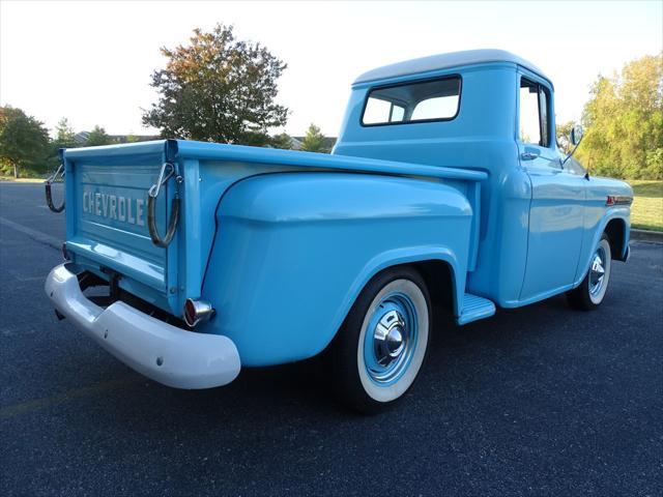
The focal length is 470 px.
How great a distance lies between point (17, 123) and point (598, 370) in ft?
175

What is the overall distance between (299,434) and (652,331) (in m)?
3.33

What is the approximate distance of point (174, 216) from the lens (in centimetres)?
179

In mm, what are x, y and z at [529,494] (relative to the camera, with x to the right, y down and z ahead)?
(794, 984, 1895)

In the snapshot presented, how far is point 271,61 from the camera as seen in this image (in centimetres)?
2944

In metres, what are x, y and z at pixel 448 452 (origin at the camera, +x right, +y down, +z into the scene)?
(0.53, 0.93, 2.15)

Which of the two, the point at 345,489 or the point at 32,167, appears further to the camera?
the point at 32,167

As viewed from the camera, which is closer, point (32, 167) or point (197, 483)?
point (197, 483)

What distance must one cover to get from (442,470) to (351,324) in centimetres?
73

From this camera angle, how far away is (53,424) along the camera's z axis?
229 cm

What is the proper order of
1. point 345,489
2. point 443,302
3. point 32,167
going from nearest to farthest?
1. point 345,489
2. point 443,302
3. point 32,167

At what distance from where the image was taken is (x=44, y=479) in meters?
1.88

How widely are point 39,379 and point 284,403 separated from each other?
1.46 meters

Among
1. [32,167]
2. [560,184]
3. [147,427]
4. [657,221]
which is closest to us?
[147,427]

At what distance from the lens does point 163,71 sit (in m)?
28.4

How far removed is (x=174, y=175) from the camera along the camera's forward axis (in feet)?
5.85

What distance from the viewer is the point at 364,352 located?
93.8 inches

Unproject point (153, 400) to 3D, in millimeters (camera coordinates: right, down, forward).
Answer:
(-956, 817, 2549)

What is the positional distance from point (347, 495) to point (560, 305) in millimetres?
3690

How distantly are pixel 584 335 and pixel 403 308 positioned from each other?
2.12 m

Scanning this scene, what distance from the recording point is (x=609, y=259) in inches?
192

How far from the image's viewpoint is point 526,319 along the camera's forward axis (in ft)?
14.0

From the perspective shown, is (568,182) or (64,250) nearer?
(64,250)
